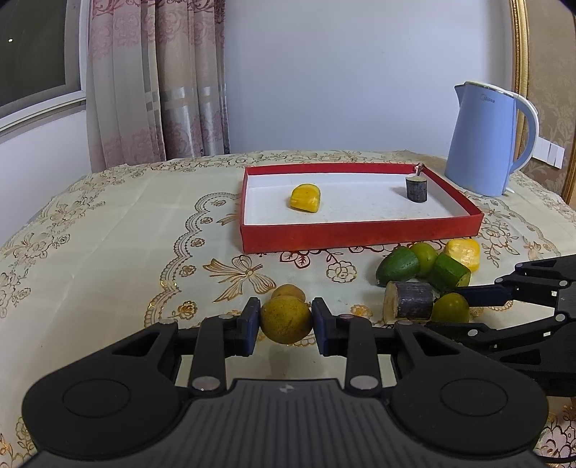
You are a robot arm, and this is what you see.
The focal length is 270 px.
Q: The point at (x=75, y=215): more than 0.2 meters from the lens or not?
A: yep
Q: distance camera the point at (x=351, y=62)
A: about 0.951 meters
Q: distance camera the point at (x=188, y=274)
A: about 0.257 meters
